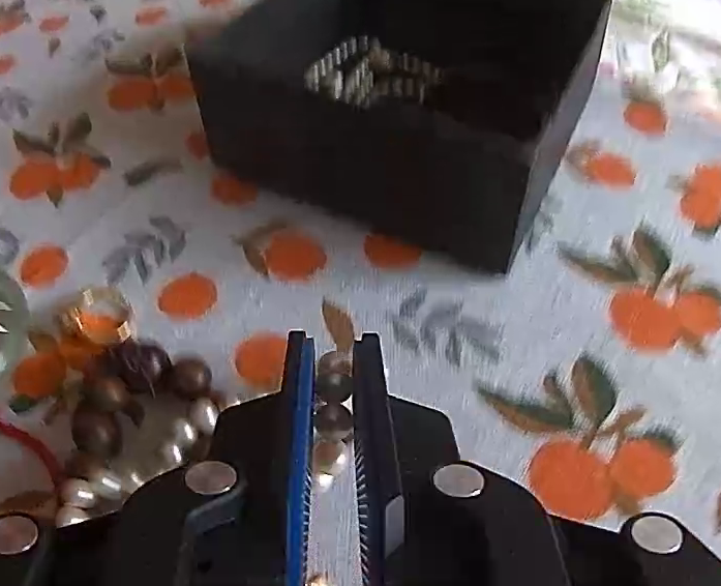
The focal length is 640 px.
(1) How much distance separates the camera from pixel (136, 348), in millimeters? Use a full sentence.
Solution: Pixel (136, 348) lies at roughly 182 mm from the camera.
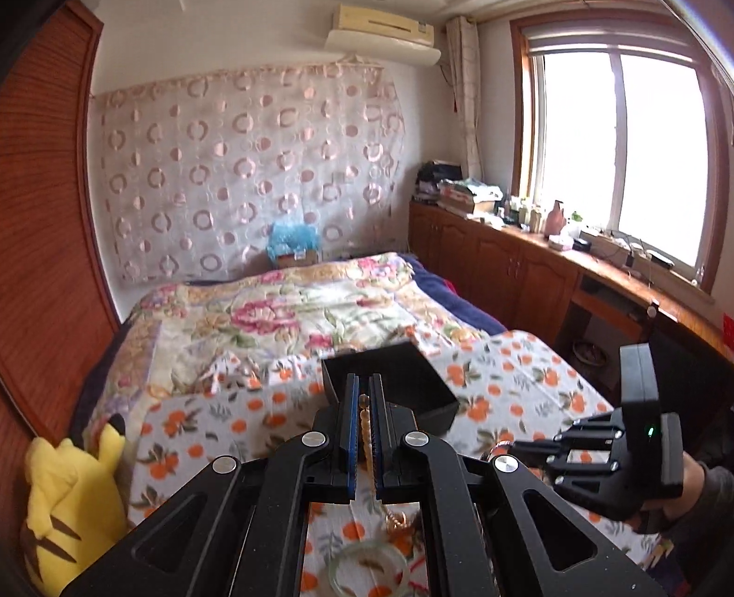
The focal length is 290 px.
(2) How much distance separates the camera from pixel (172, 210), in millimeters? Use a full sentence.
Solution: Pixel (172, 210) lies at roughly 1572 mm from the camera.
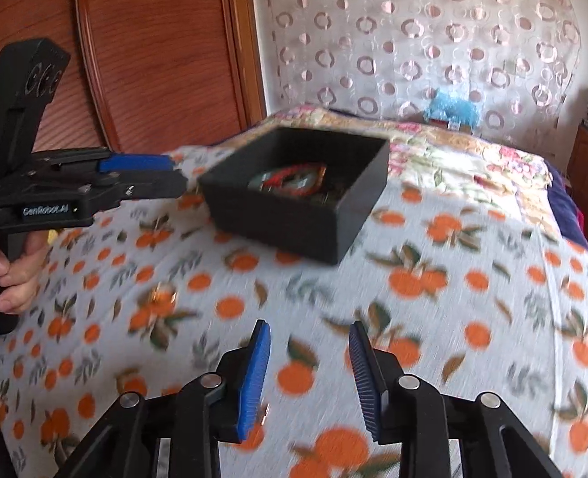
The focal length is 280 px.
(3) How much distance separates the camera from pixel (513, 171), in millimeters? Use a full sentence.
Solution: Pixel (513, 171) lies at roughly 846 mm from the camera.
